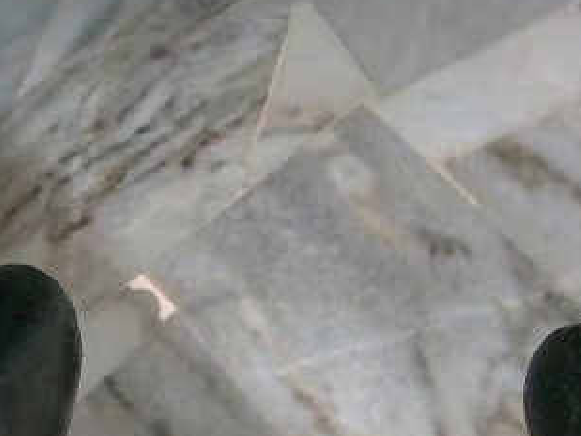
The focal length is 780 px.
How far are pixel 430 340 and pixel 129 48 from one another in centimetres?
51.2

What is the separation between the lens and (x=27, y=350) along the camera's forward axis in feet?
0.274

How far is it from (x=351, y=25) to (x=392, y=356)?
398 millimetres

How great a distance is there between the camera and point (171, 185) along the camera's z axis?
2.898ft

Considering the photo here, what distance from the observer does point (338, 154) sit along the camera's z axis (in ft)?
2.849

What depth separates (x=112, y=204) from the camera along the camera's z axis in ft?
2.901

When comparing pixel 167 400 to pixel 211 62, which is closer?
pixel 167 400

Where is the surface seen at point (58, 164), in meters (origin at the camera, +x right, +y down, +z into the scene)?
(-0.272, -0.062, 0.919)

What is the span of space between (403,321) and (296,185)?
0.193m

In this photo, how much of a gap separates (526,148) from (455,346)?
0.753ft

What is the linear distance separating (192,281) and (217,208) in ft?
0.287

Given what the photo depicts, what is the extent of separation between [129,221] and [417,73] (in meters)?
0.360

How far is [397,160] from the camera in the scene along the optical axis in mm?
855

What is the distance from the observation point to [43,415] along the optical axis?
89mm

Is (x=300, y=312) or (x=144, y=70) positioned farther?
(x=144, y=70)

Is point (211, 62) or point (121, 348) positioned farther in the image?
point (211, 62)

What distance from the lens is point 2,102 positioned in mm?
971

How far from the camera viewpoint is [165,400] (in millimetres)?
775

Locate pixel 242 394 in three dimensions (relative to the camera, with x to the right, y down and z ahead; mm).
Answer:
(-48, 176, 765)

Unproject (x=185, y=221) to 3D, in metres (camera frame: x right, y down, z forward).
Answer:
(-0.116, 0.005, 0.860)

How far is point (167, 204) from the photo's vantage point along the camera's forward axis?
2.865ft
